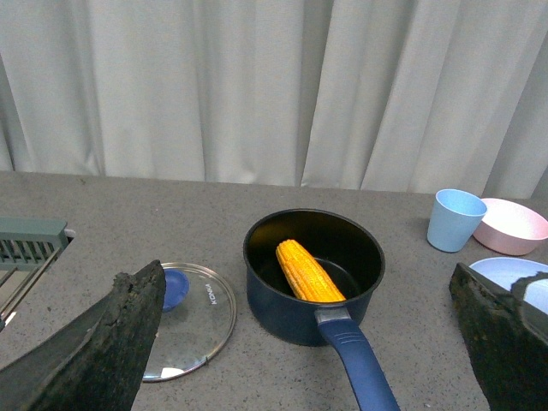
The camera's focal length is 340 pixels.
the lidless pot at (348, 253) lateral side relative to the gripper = right
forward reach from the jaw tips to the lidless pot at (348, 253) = 304 millimeters
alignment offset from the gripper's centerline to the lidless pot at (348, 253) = 95 millimeters right, 222 millimeters down
